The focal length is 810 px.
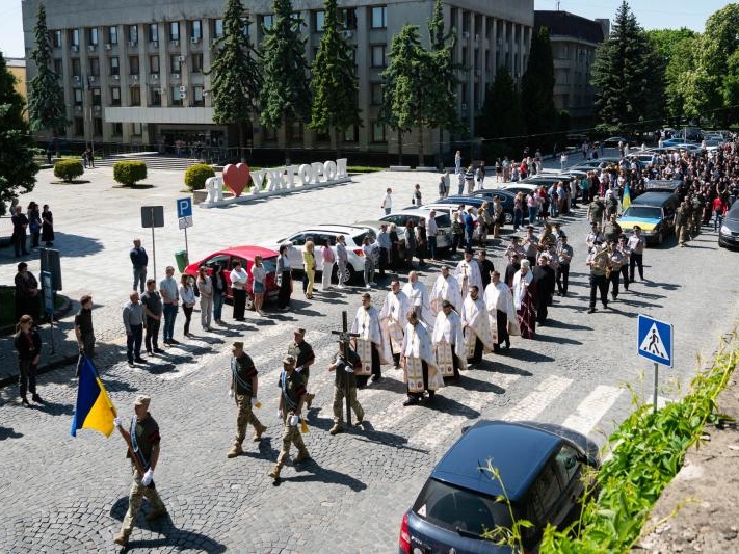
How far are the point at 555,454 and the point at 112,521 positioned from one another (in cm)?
525

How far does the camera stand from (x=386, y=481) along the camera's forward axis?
10.5 m

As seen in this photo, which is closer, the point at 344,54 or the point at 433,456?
the point at 433,456

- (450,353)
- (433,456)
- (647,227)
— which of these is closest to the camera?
(433,456)

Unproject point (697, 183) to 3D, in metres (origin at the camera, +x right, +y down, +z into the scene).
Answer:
(13.97, -3.98, 34.12)

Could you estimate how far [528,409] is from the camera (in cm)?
1296

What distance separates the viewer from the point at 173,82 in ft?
227

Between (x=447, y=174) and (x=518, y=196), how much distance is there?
8731mm

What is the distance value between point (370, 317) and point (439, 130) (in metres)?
44.0

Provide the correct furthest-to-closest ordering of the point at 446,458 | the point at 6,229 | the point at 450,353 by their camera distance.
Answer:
the point at 6,229 → the point at 450,353 → the point at 446,458

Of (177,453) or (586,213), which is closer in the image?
(177,453)

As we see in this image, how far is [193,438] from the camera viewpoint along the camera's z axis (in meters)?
12.0

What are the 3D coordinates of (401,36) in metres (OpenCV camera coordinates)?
(2.04, -15.20, 51.19)

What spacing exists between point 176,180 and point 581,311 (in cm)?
3973

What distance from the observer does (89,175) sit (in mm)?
57432

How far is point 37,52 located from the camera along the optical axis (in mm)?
73653

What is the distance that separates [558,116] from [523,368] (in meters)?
58.9

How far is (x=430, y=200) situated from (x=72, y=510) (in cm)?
3157

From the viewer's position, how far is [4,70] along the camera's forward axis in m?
28.7

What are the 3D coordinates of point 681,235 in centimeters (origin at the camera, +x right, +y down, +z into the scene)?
(1065, -142, 2742)

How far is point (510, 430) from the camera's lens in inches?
354

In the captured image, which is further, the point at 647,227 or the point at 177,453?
the point at 647,227

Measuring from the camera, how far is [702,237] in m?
29.3
